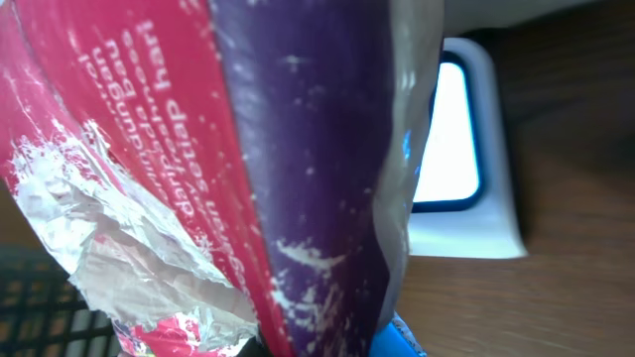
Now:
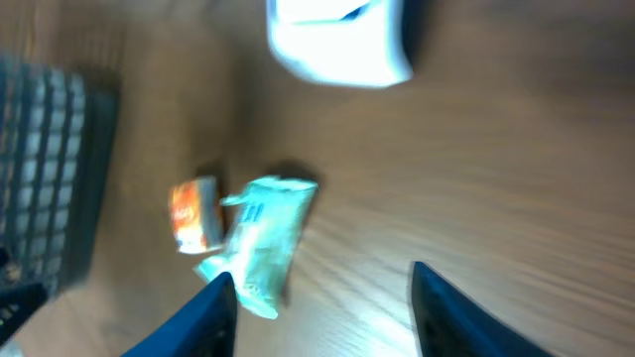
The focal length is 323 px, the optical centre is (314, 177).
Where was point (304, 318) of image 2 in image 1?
out of view
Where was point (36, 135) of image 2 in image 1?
[77, 341]
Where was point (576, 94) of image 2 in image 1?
out of view
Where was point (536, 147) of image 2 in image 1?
out of view
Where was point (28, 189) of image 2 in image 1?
out of view
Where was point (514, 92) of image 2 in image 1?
out of view
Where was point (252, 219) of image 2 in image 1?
out of view
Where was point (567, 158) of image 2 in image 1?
out of view
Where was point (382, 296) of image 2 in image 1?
out of view
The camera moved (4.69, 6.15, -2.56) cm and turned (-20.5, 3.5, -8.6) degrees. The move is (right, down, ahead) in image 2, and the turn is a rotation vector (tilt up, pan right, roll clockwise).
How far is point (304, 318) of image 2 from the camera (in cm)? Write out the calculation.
In image 1: out of view, so can't triangulate
Depth by eye: about 28.2 cm
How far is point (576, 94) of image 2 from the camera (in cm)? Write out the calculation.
In image 1: out of view, so can't triangulate
Depth by eye: about 18.2 cm
